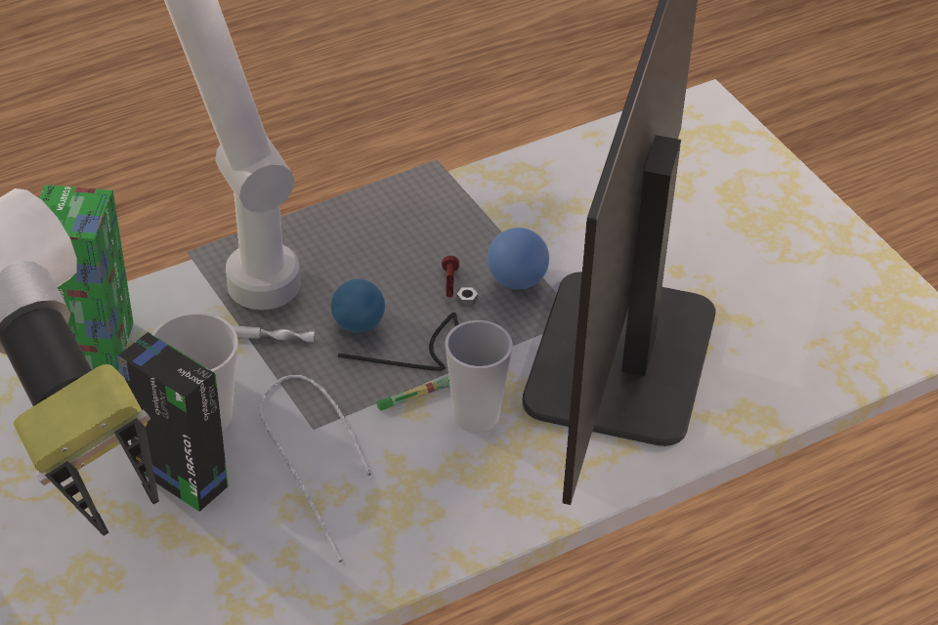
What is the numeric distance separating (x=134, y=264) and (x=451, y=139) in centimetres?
61.8

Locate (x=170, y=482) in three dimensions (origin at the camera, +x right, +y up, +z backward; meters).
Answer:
(-0.287, -0.164, -1.768)

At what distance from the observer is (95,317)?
72.30 inches

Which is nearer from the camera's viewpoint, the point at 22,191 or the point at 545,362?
the point at 22,191

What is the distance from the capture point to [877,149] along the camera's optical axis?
3.268 metres

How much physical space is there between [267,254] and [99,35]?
5.508ft

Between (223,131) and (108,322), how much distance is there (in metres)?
0.226

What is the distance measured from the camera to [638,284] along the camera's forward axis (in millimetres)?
1804

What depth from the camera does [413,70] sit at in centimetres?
340.5

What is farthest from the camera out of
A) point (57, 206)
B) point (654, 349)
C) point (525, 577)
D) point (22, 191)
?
point (525, 577)

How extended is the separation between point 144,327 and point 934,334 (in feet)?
2.748

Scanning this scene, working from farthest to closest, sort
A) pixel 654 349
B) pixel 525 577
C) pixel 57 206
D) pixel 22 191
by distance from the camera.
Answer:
1. pixel 525 577
2. pixel 654 349
3. pixel 57 206
4. pixel 22 191

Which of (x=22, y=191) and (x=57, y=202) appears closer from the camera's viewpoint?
(x=22, y=191)

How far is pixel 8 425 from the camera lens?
1.838 m

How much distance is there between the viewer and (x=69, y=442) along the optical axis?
138.1 centimetres

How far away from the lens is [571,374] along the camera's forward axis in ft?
6.198

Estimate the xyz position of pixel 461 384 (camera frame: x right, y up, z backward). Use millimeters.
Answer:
(-7, -70, -1790)

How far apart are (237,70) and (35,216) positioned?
351 mm

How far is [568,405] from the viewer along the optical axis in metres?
1.858

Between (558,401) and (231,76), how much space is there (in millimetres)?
461

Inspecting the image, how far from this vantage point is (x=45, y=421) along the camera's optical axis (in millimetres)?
1389

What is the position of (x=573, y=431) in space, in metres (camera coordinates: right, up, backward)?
(0.090, -0.103, -1.594)
